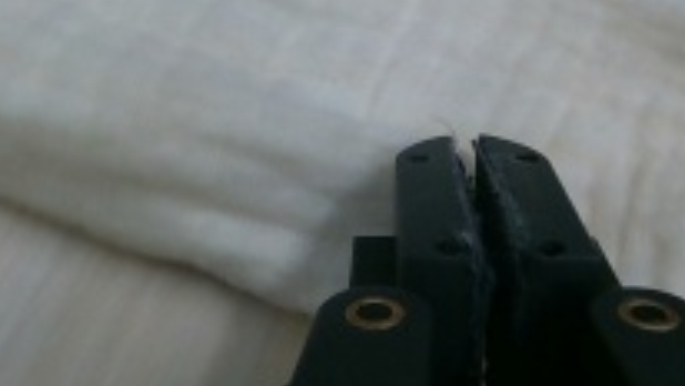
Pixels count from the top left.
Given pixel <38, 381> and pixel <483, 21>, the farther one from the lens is pixel <483, 21>.
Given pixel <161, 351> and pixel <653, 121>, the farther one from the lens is pixel <653, 121>.
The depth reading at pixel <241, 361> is 10.8 cm.
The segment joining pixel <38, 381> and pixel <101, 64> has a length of 4.9 cm.
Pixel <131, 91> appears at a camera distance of 11.8 cm.
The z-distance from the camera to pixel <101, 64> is 11.9 cm.
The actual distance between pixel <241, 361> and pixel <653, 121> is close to 8.5 cm.
